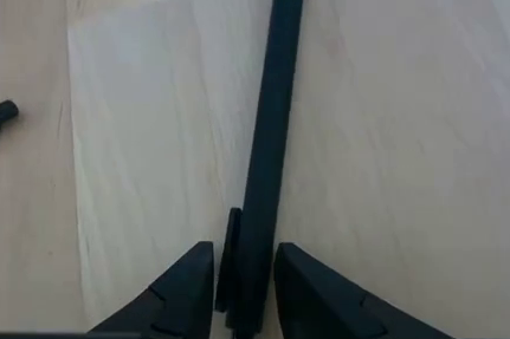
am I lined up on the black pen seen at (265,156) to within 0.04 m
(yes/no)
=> yes
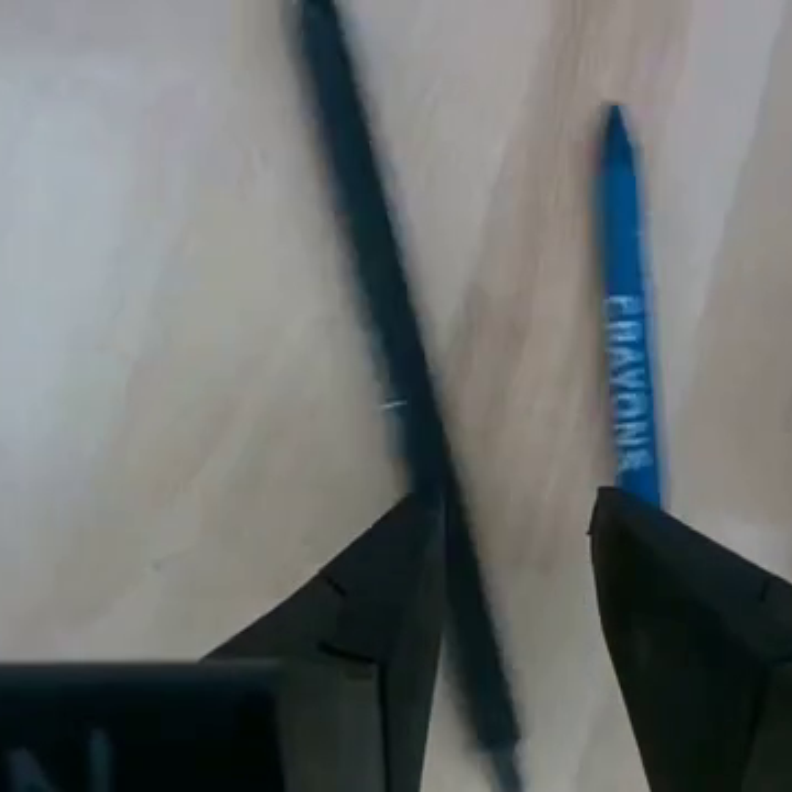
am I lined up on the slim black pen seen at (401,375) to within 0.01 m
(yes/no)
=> no
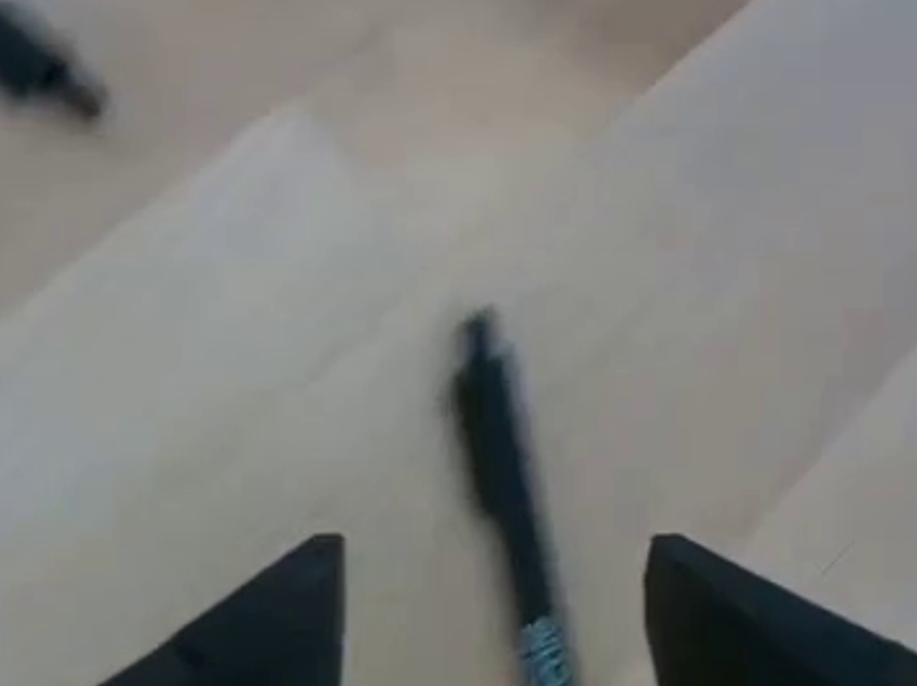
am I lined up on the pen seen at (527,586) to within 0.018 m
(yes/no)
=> no
